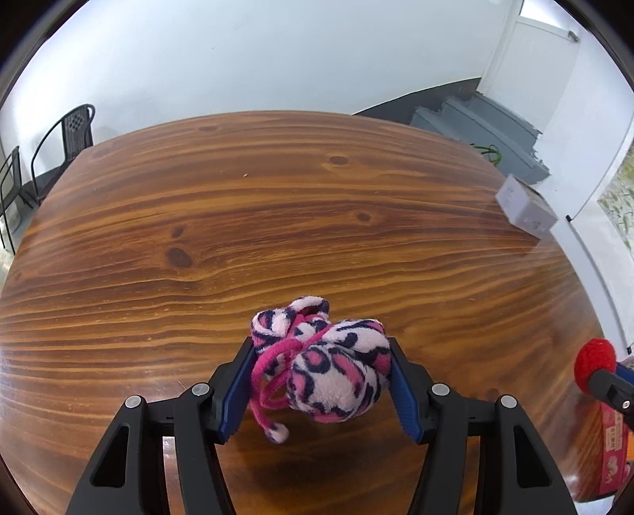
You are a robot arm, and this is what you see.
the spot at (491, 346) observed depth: 17.2cm.
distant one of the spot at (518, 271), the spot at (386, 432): The spot at (518, 271).
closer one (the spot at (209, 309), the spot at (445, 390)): The spot at (445, 390).
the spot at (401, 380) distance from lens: 8.3cm.
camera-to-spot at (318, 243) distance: 20.2cm.
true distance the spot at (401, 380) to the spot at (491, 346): 15.2cm.
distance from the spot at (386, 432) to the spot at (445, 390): 7.9cm.
